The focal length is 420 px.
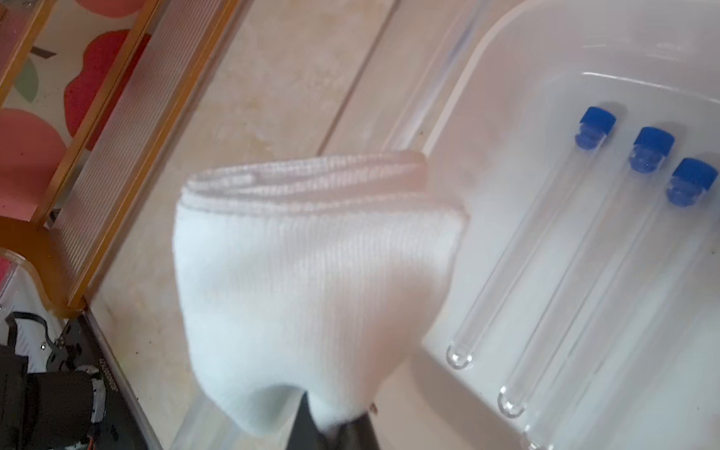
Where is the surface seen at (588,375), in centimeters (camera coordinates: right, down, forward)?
(11.4, 7.0, 23.5)

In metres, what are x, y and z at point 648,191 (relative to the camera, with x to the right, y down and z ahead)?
(0.150, -0.018, 0.235)

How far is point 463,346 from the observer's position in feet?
0.875

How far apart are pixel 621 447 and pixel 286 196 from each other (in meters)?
0.221

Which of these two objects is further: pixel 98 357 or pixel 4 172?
pixel 4 172

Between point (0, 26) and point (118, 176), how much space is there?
0.626ft

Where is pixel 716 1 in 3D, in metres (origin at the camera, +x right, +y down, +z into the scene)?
(0.156, -0.093, 0.191)

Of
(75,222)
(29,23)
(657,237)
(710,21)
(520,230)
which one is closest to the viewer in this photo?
(710,21)

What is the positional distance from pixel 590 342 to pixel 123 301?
42.6 centimetres

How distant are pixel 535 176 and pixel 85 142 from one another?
0.557m

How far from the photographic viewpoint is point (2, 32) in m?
0.392

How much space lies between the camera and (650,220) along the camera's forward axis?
0.232 metres

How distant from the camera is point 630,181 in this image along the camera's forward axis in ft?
0.785

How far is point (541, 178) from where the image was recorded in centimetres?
26.2

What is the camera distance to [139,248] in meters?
0.451

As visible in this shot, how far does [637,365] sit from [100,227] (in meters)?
0.501

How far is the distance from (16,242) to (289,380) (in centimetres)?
58.1

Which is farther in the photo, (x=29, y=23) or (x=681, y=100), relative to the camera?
(x=29, y=23)

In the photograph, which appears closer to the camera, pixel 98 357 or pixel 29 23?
pixel 29 23

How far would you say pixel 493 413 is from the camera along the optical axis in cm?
25.3

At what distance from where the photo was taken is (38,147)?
21.52 inches

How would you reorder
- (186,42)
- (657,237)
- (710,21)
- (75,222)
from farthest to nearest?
1. (75,222)
2. (186,42)
3. (657,237)
4. (710,21)

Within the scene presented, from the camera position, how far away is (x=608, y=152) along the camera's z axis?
0.247 meters
